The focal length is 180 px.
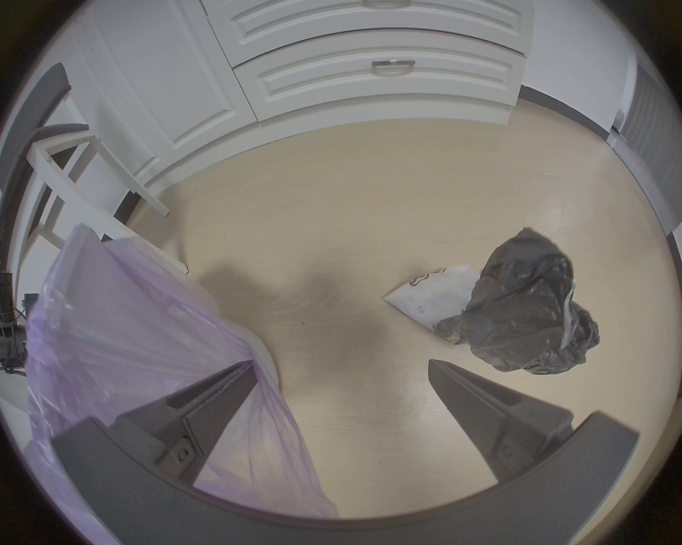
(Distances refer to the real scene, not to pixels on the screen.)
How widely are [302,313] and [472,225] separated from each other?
30.0 cm

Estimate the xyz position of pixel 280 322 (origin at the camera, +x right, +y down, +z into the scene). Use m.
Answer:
(-0.086, 0.071, 0.254)

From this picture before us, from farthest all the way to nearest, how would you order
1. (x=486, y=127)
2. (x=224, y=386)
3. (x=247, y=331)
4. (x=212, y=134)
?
(x=212, y=134) > (x=486, y=127) > (x=247, y=331) > (x=224, y=386)

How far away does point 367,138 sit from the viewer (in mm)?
411

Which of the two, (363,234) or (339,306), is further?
(363,234)

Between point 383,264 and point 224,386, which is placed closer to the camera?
point 224,386

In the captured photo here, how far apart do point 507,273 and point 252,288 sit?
316 mm

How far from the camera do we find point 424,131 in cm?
39.3

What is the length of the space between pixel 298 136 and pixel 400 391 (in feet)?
2.202

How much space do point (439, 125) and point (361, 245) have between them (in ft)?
1.530

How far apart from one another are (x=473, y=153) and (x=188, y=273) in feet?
2.321

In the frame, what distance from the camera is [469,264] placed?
23.3 cm

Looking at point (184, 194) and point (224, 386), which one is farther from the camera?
point (184, 194)

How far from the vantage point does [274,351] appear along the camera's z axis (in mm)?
237

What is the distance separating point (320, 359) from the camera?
0.730ft

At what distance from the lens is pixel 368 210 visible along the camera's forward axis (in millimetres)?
306

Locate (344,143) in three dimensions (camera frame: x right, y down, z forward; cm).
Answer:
(0.9, -33.3, 41.7)

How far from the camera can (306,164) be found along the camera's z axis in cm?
40.4

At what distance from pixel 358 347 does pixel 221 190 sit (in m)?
0.544

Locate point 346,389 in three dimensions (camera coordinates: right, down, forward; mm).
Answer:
(7, 141, 202)

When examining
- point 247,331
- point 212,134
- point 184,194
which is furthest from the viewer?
point 184,194

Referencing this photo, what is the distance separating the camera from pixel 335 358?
0.721 feet

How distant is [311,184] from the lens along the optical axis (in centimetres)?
36.5
